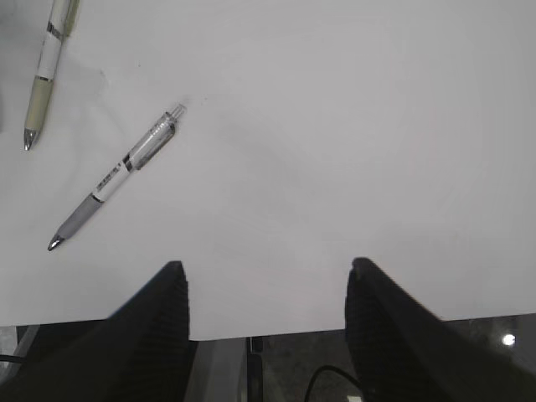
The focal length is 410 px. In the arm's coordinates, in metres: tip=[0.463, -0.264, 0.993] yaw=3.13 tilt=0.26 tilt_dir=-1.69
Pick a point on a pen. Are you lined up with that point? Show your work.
Pen: at (161, 133)
Going straight down, the gripper lands at: (253, 172)
Offset right in the image: about -0.069 m
Offset up in the image: about 0.031 m
Image right, in the arm's axes = (cos(yaw), sin(yaw)) = (cos(3.13), sin(3.13)) = (-1.000, 0.012)
Image up, in the arm's axes = (-sin(yaw), cos(yaw)) = (-0.012, -1.000)
Move = offset right * image right + offset up * image up = -0.069 * (-1.000, 0.012) + 0.031 * (-0.012, -1.000) = (0.069, -0.032) m
Target = tip + move = (0.463, -0.264) + (0.069, -0.032) = (0.532, -0.296) m
Length of the move = sqrt(0.069^2 + (-0.032)^2) = 0.076 m
Lined up (within 0.02 m)? 0.076 >= 0.02, so no
